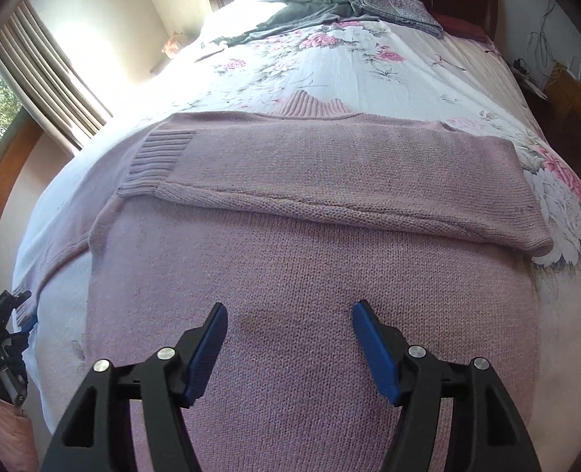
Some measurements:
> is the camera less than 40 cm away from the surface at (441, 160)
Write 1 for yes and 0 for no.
1
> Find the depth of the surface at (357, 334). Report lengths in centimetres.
~10.3 cm.
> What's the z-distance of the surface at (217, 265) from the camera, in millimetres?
~145 mm.
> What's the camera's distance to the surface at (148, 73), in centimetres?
~122.4 cm.
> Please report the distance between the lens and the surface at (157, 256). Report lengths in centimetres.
~16.3 cm.
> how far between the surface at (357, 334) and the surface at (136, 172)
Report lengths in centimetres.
~25.0 cm.
